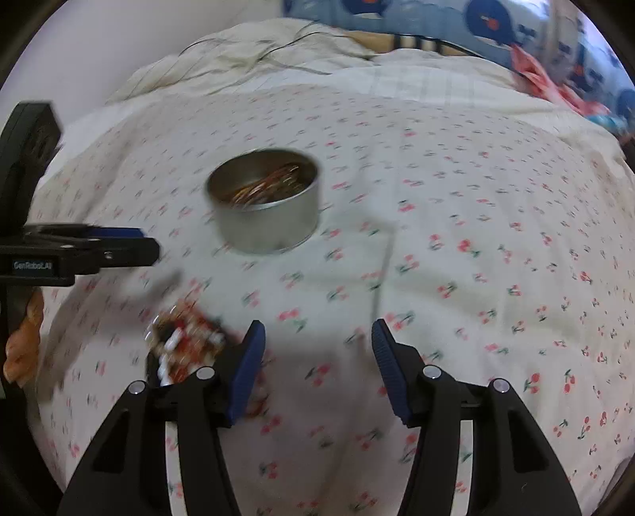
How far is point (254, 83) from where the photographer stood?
0.512 meters

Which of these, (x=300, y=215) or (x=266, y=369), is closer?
(x=266, y=369)

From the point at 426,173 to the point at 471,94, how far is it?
386 mm

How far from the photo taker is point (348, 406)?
4.81 inches

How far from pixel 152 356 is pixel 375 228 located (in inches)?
7.73

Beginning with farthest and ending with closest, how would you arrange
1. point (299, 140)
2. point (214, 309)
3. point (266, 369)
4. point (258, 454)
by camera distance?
point (299, 140) → point (214, 309) → point (266, 369) → point (258, 454)

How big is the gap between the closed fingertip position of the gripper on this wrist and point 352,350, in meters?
0.029

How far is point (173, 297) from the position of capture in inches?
6.88

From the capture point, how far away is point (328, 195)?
238 mm

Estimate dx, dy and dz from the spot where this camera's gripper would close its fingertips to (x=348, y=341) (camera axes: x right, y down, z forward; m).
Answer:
(0.017, 0.011, 0.018)

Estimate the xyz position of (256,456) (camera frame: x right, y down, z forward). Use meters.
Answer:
(-0.036, 0.110, 0.107)

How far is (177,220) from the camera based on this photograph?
22.4 cm

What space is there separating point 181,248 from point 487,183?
0.329 m

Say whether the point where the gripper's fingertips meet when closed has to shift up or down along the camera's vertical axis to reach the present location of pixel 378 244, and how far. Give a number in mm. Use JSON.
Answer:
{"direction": "up", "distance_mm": 53}

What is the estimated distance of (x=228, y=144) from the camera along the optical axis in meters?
0.301

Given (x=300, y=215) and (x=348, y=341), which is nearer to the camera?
(x=348, y=341)

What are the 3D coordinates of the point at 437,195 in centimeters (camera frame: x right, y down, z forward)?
(11.5, -6.9, 21.1)

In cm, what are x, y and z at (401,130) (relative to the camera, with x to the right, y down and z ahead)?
(11.4, -18.8, 28.7)

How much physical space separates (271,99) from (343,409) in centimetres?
51.1

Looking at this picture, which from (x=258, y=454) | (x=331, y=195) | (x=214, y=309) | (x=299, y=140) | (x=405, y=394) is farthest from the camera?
(x=299, y=140)

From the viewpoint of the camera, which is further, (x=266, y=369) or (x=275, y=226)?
(x=275, y=226)

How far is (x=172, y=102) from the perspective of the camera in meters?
0.441

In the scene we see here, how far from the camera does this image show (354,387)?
0.129 meters

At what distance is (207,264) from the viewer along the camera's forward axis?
0.189 metres

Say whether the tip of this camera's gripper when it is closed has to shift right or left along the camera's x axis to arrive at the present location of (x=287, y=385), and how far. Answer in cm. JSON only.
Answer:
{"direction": "left", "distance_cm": 2.0}

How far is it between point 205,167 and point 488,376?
364mm

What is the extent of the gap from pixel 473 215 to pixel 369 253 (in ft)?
0.369
